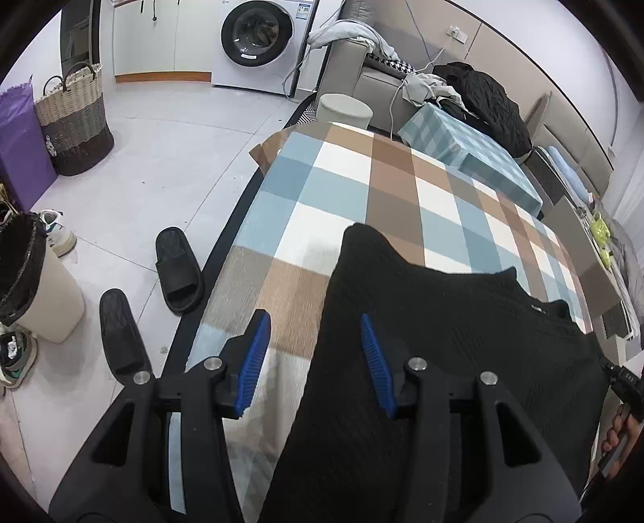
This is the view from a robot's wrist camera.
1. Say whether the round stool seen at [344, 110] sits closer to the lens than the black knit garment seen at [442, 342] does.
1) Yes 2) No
2
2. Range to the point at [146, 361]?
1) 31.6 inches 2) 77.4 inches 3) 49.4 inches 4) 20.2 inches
4
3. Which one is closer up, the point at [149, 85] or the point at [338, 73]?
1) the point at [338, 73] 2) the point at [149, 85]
1
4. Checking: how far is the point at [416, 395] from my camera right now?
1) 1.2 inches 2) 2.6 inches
2
